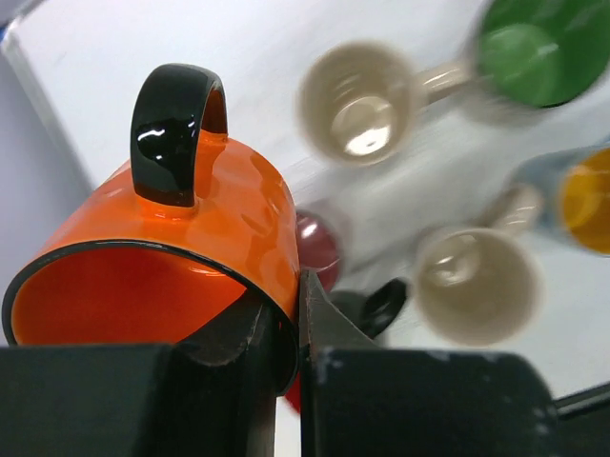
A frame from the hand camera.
- Can you see whether the surface at (379,25) or the surface at (271,177) is farther from the camera?
- the surface at (379,25)
- How far from the camera would you say the surface at (106,128) is? No need to be exact.
- about 0.47 m
- Of the surface at (106,416) and the surface at (171,290), is the latter farther from the camera? Write 1 for yes and 0 for no.
- 1
- How far is the surface at (424,182) from where the picture was taken? No need to be exact.
- about 0.40 m
- Give the depth of the surface at (599,292) relative to the camera. No need to be exact.
- about 0.38 m
- What's the distance between the surface at (424,182) and the surface at (379,25)? No need to be exact.
- about 0.17 m
- Not the pixel distance, the real one: how far is the surface at (171,290) from the surface at (106,416)? No need to be exact.
- about 0.13 m
- how far between the surface at (599,292) and the surface at (106,128)
No need to be exact.
- about 0.60 m
